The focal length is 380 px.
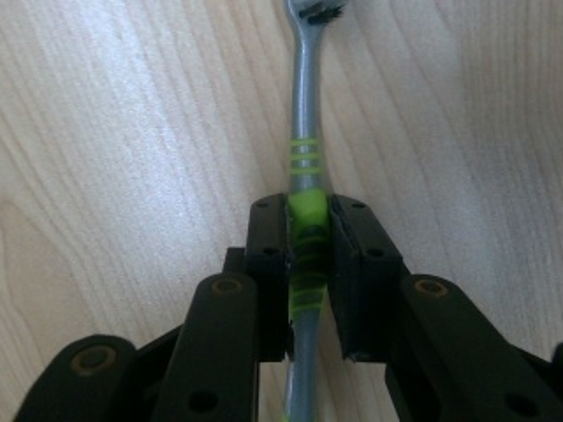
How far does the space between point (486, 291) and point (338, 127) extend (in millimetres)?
66

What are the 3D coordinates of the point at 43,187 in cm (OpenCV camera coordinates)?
(-6.8, -0.7, 10.6)

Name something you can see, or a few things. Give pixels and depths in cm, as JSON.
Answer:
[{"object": "toothbrush", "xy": [303, 159], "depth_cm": 10.0}]

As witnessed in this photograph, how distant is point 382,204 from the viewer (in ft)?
0.356

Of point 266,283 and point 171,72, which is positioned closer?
point 266,283

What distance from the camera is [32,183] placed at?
0.106 m

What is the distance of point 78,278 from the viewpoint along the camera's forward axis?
0.114 meters

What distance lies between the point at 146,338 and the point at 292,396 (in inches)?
1.92

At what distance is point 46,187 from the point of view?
106mm

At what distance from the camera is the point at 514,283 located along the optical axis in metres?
0.115

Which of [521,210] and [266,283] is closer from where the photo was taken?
[266,283]

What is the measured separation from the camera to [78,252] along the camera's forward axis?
11.2 cm

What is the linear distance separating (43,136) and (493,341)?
0.115 metres

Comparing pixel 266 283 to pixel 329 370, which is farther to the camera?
pixel 329 370

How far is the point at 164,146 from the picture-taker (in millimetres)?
104

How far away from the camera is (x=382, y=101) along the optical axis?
101mm

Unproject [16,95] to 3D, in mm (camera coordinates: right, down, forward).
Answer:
(-71, -31, 100)
